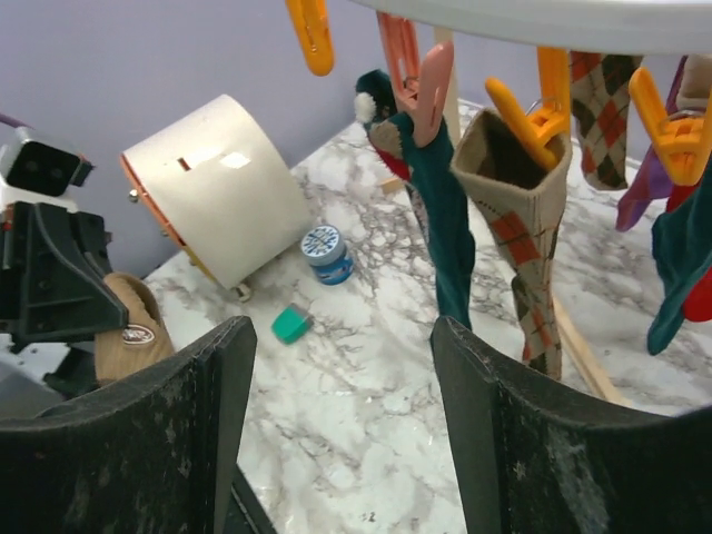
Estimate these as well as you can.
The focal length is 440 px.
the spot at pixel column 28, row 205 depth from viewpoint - 12 inches
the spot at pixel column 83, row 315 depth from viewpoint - 12 inches
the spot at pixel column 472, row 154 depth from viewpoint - 8 inches
